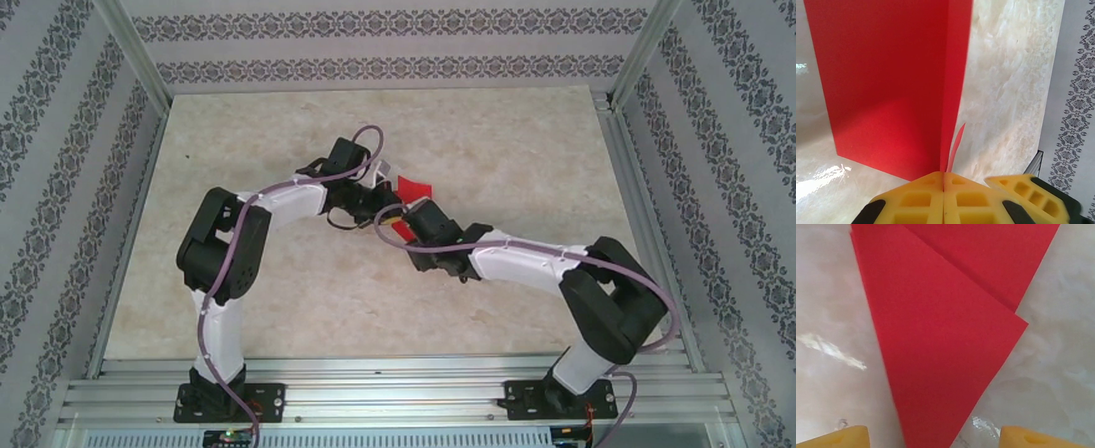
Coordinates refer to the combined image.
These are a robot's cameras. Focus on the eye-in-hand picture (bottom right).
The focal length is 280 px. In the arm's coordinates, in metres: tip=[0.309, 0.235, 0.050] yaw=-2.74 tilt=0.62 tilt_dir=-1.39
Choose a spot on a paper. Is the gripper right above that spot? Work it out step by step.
Paper: pixel (941, 324)
Going straight down, the gripper lands at: (921, 420)
Gap right in the picture: about 0.010 m
Gap up in the picture: about 0.046 m
Picture right, in the arm's axes = (cos(yaw), sin(yaw)) = (cos(-2.74), sin(-2.74)) = (-0.920, -0.391)
Picture up, in the arm's axes = (-sin(yaw), cos(yaw)) = (0.391, -0.920)
Move = gap right * picture right + gap up * picture up = 0.010 * (-0.920, -0.391) + 0.046 * (0.391, -0.920) = (0.009, -0.046) m
New position = tip + move = (0.309, 0.235) + (0.009, -0.046) = (0.318, 0.189) m
Length of the move = sqrt(0.009^2 + (-0.046)^2) = 0.047 m
Lined up (within 0.02 m)? 0.047 >= 0.02, so no
